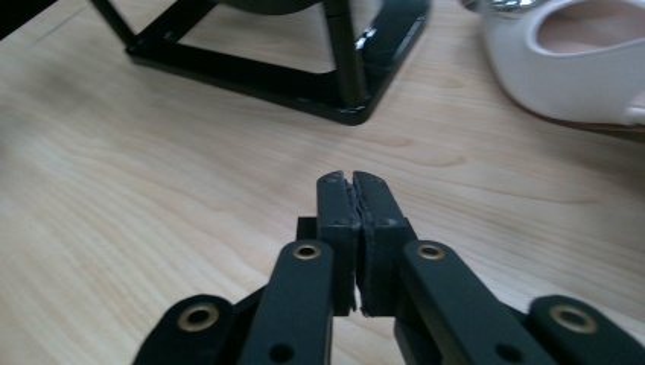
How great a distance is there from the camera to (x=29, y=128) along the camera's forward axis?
0.312m

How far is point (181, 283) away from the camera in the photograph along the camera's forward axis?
191 millimetres

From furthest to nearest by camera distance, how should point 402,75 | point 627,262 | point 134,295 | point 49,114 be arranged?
point 49,114, point 402,75, point 134,295, point 627,262

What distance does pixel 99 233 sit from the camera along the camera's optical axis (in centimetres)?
22.5

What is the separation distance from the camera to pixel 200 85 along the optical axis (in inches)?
11.37

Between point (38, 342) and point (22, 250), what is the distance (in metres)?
0.077

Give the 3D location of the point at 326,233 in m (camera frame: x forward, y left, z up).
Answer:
(0.081, -0.001, -0.013)

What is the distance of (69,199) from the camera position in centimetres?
24.9

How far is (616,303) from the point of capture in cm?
14.1

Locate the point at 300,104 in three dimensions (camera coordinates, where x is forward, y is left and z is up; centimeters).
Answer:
(23.7, 1.5, 5.6)

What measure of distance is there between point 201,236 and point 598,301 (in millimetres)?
205

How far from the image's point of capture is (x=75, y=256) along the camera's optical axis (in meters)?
0.219

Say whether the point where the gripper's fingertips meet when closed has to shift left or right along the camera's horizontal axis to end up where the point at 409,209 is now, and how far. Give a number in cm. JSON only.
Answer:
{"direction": "right", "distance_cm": 4.0}

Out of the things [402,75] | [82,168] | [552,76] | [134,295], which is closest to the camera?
[552,76]

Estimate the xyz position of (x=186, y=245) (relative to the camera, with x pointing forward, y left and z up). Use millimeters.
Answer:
(204, 84, -39)

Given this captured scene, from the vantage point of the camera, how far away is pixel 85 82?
334 millimetres

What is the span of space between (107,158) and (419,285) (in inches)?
11.01

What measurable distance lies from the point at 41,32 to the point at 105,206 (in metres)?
0.346

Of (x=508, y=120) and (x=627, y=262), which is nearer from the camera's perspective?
(x=627, y=262)

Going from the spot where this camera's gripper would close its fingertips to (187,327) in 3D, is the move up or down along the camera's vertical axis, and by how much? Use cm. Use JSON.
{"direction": "down", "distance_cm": 1.7}

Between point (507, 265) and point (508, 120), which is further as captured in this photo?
point (508, 120)

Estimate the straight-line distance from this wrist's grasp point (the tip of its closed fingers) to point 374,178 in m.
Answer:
0.013

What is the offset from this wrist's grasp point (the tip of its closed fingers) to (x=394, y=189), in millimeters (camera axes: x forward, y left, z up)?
(80, -34, 2)

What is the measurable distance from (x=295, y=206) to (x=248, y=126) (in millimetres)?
82

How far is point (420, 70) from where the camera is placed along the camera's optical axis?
0.786 ft

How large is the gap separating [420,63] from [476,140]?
3.18 inches
